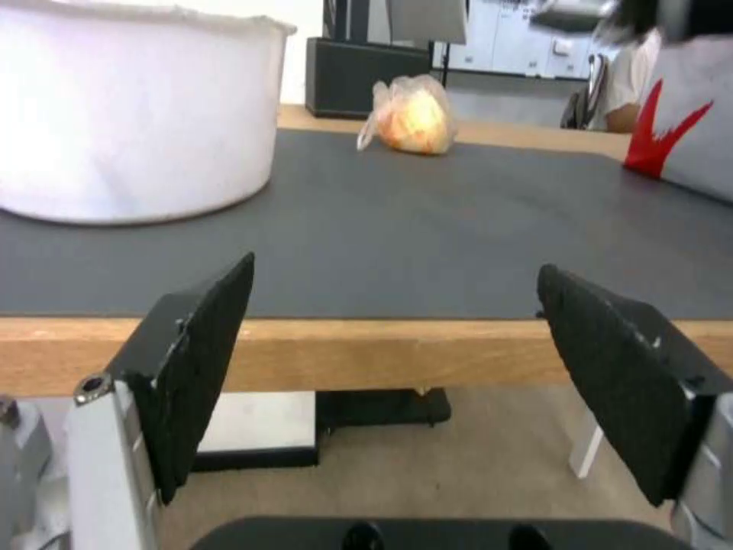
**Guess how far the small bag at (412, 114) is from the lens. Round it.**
roughly 45 cm

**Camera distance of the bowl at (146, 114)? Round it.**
roughly 21 cm

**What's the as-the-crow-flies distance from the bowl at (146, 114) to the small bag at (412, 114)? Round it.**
roughly 31 cm

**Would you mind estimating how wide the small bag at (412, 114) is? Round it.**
roughly 10 cm

